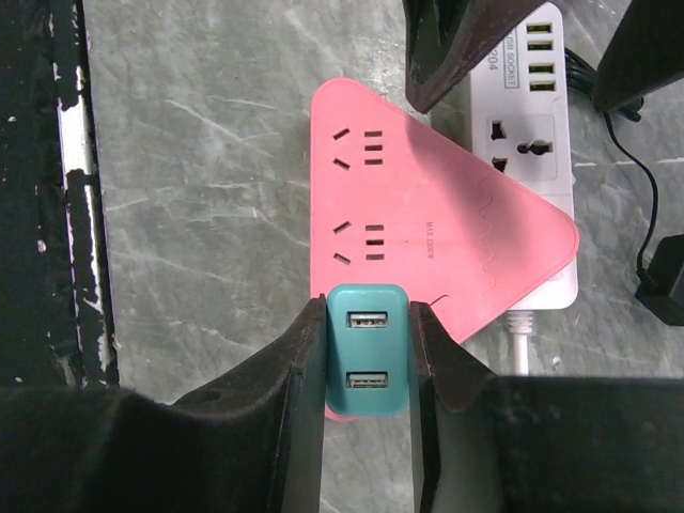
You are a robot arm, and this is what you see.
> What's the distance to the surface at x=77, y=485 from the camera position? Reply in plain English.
From the lens, the surface at x=77, y=485 is about 1.3 in away.
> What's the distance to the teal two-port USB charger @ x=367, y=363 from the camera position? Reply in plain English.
From the lens, the teal two-port USB charger @ x=367, y=363 is about 5.5 in away.
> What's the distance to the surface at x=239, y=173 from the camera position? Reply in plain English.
From the lens, the surface at x=239, y=173 is about 9.0 in away.
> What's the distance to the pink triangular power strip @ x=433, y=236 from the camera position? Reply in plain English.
From the lens, the pink triangular power strip @ x=433, y=236 is about 7.7 in away.
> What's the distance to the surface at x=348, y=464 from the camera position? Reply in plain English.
From the lens, the surface at x=348, y=464 is about 8.9 in away.
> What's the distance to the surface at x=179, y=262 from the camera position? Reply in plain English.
From the lens, the surface at x=179, y=262 is about 8.6 in away.
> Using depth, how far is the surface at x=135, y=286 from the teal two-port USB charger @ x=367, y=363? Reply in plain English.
The direct distance between the surface at x=135, y=286 and the teal two-port USB charger @ x=367, y=363 works out to 4.8 in.
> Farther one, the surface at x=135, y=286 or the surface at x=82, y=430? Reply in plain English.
Between the surface at x=135, y=286 and the surface at x=82, y=430, the more distant from the lens is the surface at x=135, y=286.
